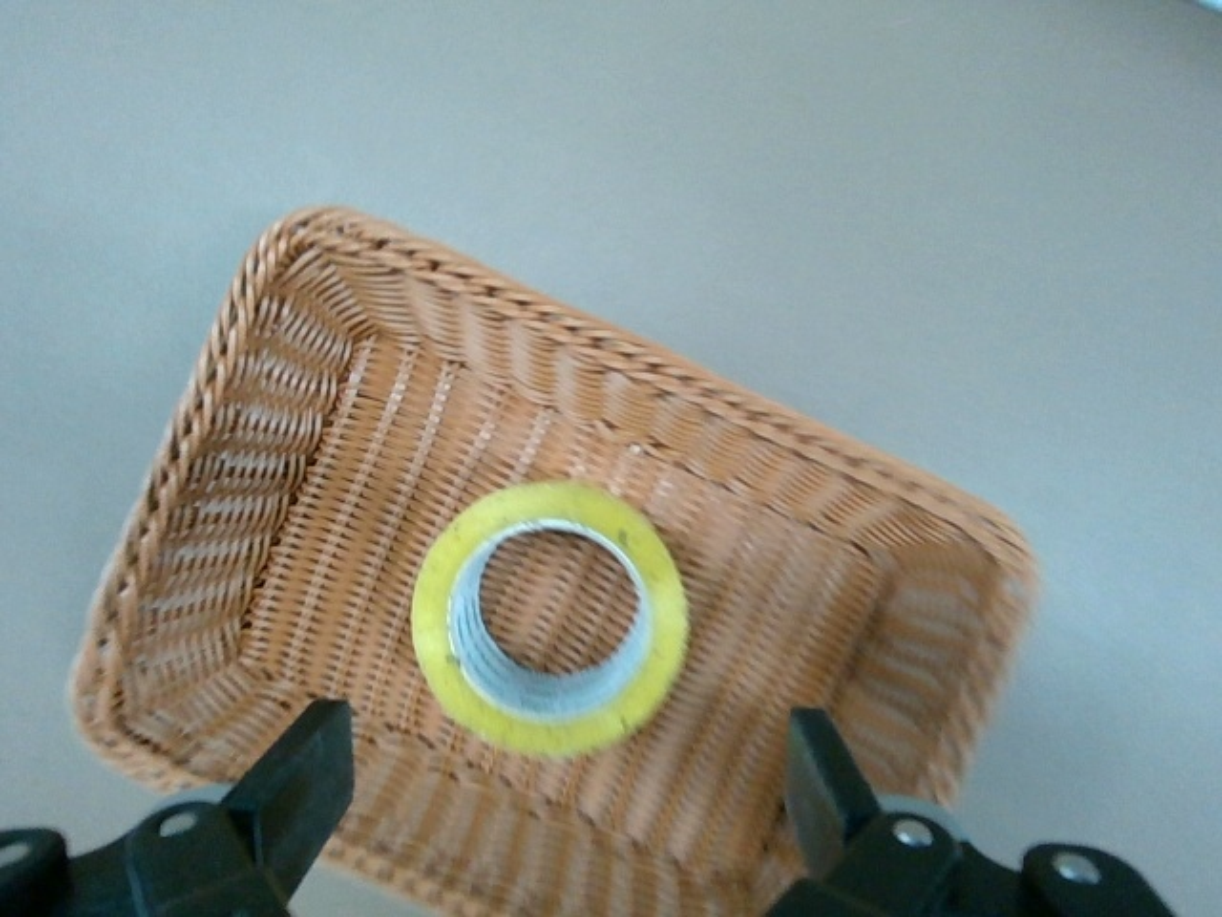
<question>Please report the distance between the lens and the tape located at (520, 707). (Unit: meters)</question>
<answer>0.311 m</answer>
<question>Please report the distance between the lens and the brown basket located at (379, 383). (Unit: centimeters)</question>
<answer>34.9 cm</answer>
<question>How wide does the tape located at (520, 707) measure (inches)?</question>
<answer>4.4 in</answer>
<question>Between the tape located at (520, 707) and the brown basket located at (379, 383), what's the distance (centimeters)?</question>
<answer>16.3 cm</answer>
